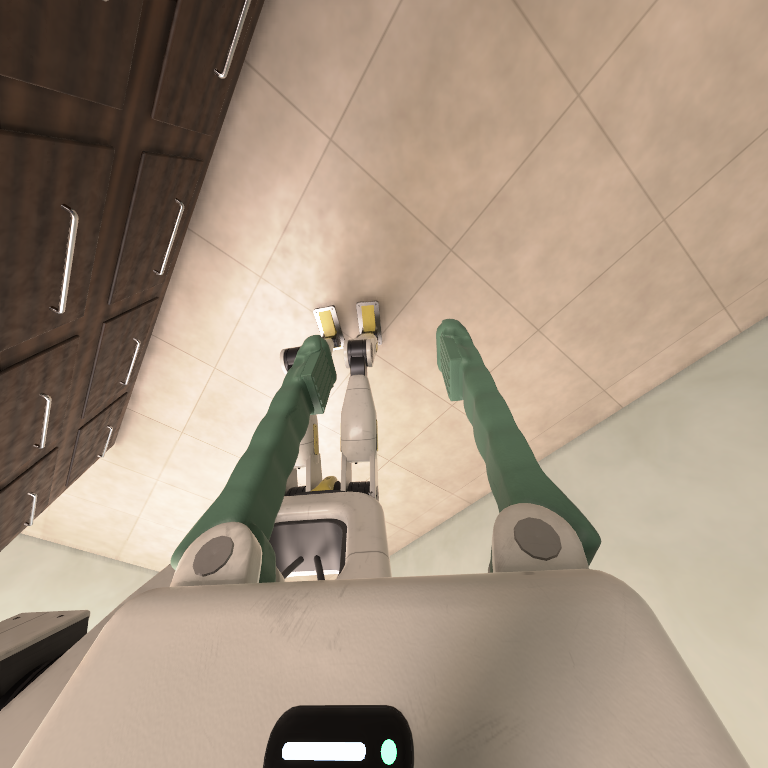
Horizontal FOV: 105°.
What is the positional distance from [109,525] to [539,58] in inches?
153.47

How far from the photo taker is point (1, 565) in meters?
2.365

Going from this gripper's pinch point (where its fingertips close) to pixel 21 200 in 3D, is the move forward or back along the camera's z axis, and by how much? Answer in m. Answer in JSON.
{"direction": "forward", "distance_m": 0.390}

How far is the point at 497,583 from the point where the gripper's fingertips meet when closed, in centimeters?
13.7

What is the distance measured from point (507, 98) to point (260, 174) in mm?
905

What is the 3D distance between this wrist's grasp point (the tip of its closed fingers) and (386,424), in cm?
164.4

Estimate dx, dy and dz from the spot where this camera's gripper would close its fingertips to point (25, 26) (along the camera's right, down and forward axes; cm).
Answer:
(-53.6, -51.6, 26.0)

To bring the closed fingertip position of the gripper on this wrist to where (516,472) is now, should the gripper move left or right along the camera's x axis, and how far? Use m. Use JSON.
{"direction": "right", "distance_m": 0.037}

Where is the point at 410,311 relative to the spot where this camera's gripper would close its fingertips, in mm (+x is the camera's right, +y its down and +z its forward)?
(127, -329, 1219)

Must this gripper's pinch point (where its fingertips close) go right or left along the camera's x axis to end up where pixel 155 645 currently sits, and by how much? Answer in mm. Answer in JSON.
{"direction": "left", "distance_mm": 38}

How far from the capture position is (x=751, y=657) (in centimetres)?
96.8

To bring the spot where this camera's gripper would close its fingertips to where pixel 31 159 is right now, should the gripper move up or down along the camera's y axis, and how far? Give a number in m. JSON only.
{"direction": "up", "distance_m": 0.399}

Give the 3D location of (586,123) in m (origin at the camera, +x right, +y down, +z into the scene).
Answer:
(0.703, -0.905, 1.012)

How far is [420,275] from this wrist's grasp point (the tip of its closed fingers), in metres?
1.229

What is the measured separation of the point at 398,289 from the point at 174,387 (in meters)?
1.373

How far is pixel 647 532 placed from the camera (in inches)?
52.71

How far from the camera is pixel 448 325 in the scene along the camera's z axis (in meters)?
0.157

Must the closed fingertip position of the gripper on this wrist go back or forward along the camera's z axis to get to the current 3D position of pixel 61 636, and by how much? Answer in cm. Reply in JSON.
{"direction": "forward", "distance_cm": 20.2}

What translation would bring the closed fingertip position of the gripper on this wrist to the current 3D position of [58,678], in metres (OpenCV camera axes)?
(-0.356, 0.341, 0.143)

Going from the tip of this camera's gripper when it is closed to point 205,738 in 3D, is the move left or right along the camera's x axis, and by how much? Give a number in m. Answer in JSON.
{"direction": "left", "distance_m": 0.024}
